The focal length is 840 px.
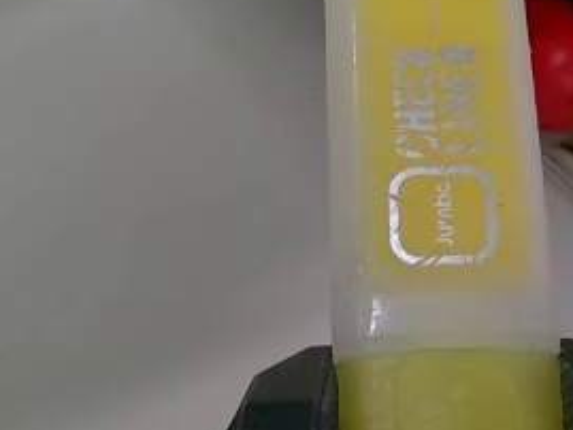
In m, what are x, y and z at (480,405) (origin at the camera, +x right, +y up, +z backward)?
(0.020, -0.020, -0.084)

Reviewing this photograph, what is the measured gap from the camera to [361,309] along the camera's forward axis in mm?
90

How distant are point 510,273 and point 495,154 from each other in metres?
0.01

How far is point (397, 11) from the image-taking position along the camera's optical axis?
4.11 inches

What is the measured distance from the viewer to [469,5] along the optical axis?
0.10m

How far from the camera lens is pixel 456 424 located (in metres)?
0.08

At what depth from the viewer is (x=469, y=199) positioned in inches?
3.70

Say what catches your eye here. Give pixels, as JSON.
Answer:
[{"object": "red marker", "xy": [565, 52]}]

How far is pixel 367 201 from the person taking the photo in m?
0.10

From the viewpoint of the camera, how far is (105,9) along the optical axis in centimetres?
19.5

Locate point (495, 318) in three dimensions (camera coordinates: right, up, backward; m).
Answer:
(0.022, -0.011, -0.088)

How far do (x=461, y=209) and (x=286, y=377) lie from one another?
27mm

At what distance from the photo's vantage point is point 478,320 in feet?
0.29
